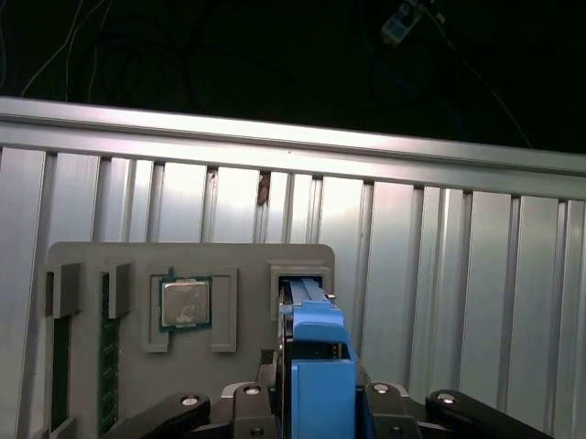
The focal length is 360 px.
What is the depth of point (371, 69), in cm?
111.4
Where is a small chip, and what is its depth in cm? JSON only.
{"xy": [184, 296], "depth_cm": 25.0}
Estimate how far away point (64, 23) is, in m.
1.081
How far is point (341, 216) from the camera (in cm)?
27.7
